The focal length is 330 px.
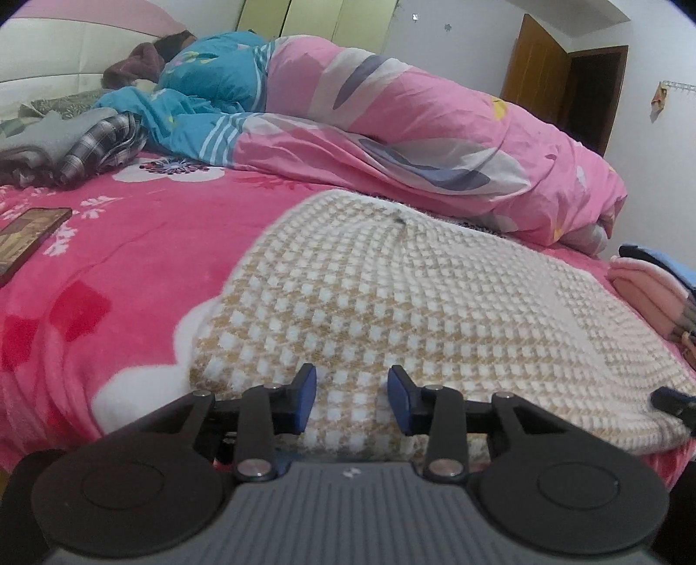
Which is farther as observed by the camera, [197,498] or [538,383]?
[538,383]

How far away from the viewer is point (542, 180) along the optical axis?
1.848 feet

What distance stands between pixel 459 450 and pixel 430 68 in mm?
2795

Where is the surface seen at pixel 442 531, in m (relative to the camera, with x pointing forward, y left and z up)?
(0.043, -0.016, -0.040)

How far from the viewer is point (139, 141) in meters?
0.45

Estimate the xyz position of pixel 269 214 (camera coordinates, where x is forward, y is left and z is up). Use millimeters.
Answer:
(389, 101, 104)

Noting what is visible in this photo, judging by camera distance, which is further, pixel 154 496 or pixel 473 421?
pixel 473 421

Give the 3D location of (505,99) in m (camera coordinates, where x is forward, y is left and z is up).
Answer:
(1.944, -1.196, 1.524)

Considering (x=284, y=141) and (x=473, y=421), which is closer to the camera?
(x=473, y=421)

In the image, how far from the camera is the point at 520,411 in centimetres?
8.5

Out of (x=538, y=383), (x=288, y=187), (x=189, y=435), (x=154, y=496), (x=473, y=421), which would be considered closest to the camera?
(x=154, y=496)

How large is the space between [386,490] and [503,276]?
251 mm

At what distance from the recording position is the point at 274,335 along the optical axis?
6.16 inches

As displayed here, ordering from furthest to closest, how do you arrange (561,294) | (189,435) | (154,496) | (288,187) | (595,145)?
(595,145), (288,187), (561,294), (189,435), (154,496)

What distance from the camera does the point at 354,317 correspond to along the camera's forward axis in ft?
0.58

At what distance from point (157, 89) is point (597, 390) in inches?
47.38

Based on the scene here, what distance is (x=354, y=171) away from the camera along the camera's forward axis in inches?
22.51

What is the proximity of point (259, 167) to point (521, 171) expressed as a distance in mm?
507

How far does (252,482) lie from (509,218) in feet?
2.15

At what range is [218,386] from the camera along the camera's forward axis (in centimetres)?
12.8

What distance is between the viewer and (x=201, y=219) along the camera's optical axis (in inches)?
12.60

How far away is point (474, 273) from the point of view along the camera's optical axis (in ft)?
0.84

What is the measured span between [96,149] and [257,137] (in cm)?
31.0
